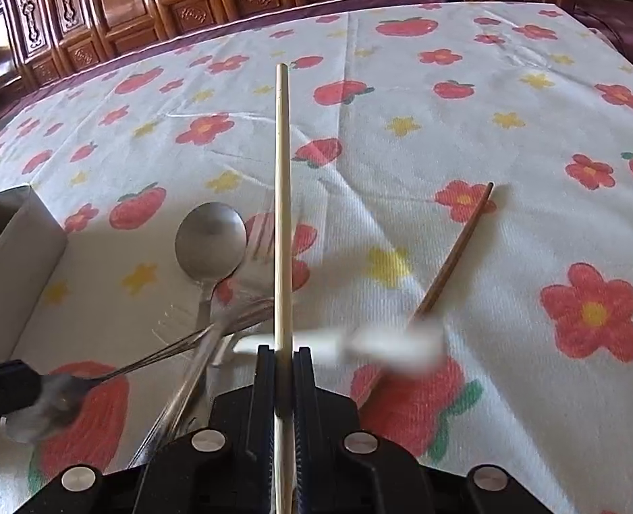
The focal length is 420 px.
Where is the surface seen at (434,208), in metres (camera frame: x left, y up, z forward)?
(-0.067, 0.027, 0.228)

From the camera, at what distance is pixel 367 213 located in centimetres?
23.6

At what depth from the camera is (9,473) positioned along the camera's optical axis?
0.516 ft

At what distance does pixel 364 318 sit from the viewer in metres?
0.190

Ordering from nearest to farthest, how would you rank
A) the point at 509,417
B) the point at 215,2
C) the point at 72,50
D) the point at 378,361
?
the point at 509,417 < the point at 378,361 < the point at 215,2 < the point at 72,50

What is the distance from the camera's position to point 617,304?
0.529 ft

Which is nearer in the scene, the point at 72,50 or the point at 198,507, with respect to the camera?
the point at 198,507

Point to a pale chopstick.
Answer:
(283, 222)

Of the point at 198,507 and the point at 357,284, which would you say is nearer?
the point at 198,507

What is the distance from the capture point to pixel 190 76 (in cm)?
47.8

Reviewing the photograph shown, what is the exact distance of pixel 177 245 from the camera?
235 millimetres

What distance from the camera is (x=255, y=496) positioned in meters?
0.068

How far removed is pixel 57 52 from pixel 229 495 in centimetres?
173.0

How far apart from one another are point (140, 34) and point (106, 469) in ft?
4.655

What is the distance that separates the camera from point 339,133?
0.301 metres

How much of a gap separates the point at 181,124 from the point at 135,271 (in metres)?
0.194

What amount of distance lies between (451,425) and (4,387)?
0.581 ft

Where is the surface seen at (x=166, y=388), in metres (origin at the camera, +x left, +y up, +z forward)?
(0.071, -0.063, 0.183)
